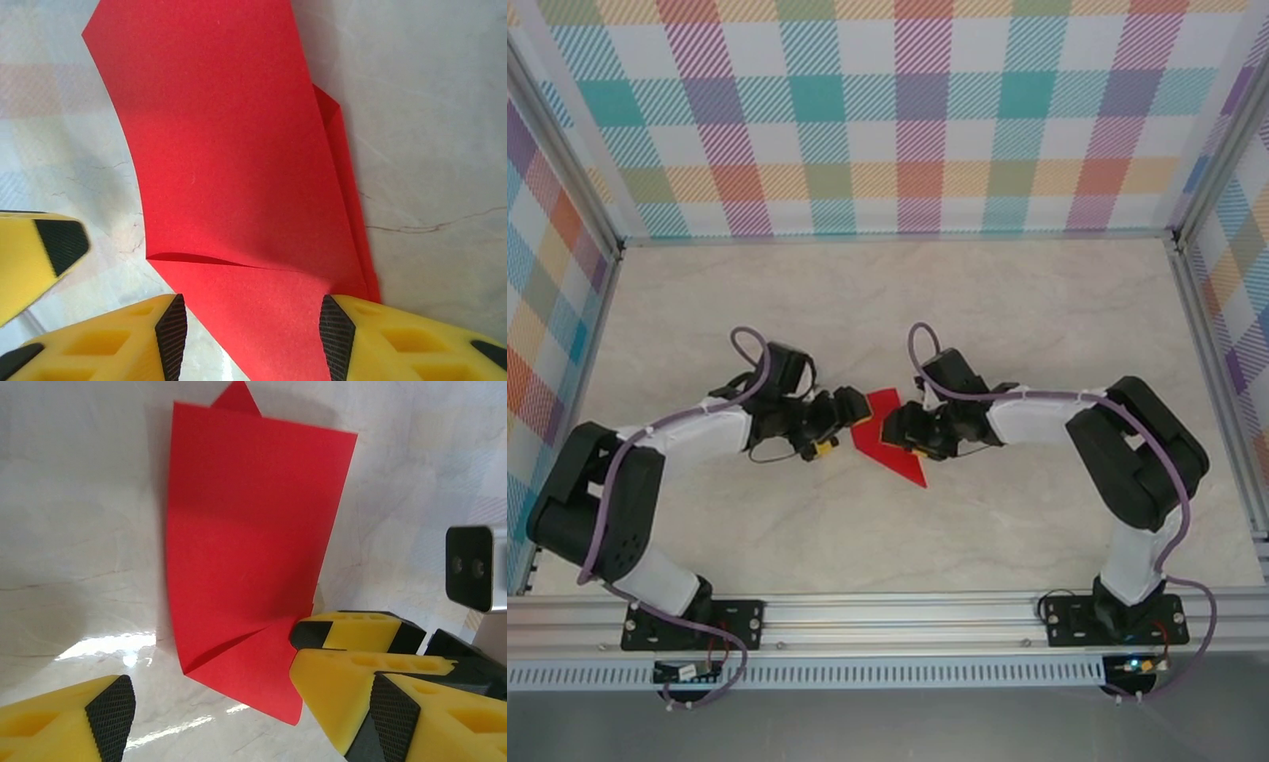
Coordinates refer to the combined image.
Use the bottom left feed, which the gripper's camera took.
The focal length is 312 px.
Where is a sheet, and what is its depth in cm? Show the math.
Pixel: (246, 524)
Opposite edges: (211, 687), (265, 418)
Size in the image = √((265 − 211)² + (687 − 418)²) = 274 px
Actual size ≈ 12.2 cm
Depth = focal length × actual size / size in the image = 312 × 12.2 / 274 = 13.9 cm
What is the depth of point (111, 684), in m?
0.08
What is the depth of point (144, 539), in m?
0.11
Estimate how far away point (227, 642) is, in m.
0.15
